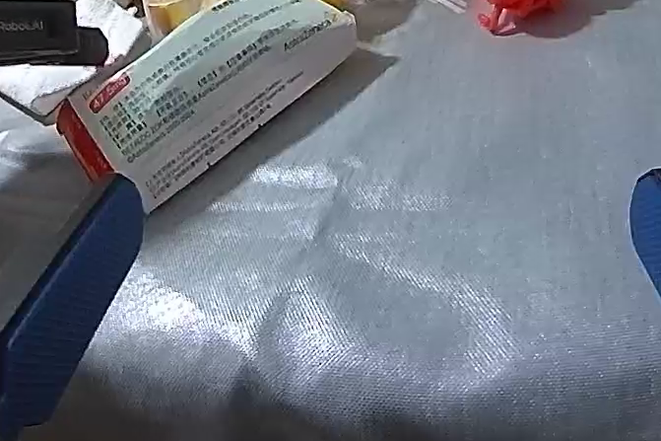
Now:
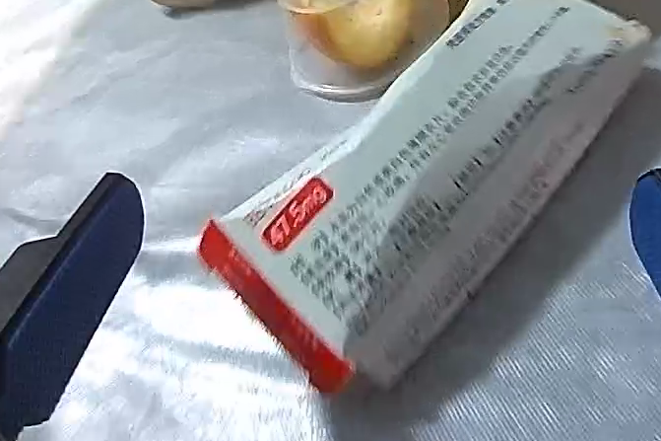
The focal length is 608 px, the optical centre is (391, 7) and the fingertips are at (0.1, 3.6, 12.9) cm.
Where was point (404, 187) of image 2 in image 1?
[168, 79]
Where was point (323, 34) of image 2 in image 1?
[165, 19]
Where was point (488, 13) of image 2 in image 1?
out of view
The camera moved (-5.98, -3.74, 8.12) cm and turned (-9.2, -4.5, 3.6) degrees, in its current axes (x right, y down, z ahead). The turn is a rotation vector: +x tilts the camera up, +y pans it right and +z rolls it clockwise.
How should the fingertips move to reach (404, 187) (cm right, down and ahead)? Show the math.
Same point in image 1: (168, 79)
Lens distortion: small
With the camera's turn undone = (168, 79) rotated by (9.2, 4.5, -3.6) degrees = (224, -8)
Parallax in y = -8 − 187 = -195 px
Pixels from centre = -8 − 7 = -15 px
Depth = (focal length × move down − pixels from centre × move ahead) ÷ parallax = (608 × (-3.74) − (-15) × 8.12) ÷ (-195) = (-2273.92 − (-121.8)) ÷ (-195) = -2152.12 ÷ (-195) = 11.0 cm
Right of the camera ≈ 0.3 cm
Down from the camera ≈ 3.4 cm
Offset = (right, down, depth) − fingertips = (0.3, 3.4, 11.0) − (0.1, 3.6, 12.9) = (0.2, -0.2, -1.9) cm
Between the fingers? yes
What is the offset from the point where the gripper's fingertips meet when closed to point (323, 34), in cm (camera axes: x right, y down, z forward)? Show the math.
Same point in image 1: (165, 19)
Lens distortion: too large to triangulate
Depth ≈ 17.7 cm
Right of the camera = (x − centre x) × depth ÷ focal length = (323 − 391) × 17.7 ÷ 608 = -2.0 cm
Down from the camera = (y − centre y) × depth ÷ focal length = (34 − 7) × 17.7 ÷ 608 = 0.8 cm
Offset = (right, down, depth) − fingertips = (-2.0, 0.8, 17.7) − (0.1, 3.6, 12.9) = (-2.1, -2.8, 4.8) cm
Between the fingers? no
